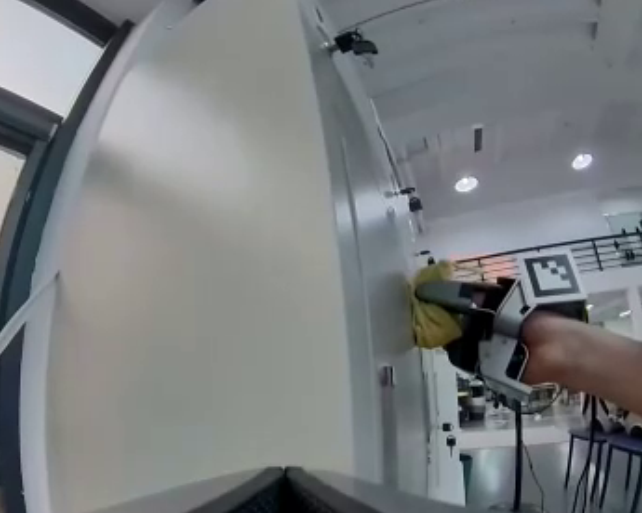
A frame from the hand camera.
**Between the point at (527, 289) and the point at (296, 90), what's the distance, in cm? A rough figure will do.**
Roughly 28 centimeters.

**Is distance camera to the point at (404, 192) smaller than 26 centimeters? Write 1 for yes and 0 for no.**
0

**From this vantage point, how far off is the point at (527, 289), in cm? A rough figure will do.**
The point at (527, 289) sits about 27 centimeters away.

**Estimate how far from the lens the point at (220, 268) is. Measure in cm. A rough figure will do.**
Its depth is about 15 centimeters.

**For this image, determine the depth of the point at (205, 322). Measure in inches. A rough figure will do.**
Around 5 inches.

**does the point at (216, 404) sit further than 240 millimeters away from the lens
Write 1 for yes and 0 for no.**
0

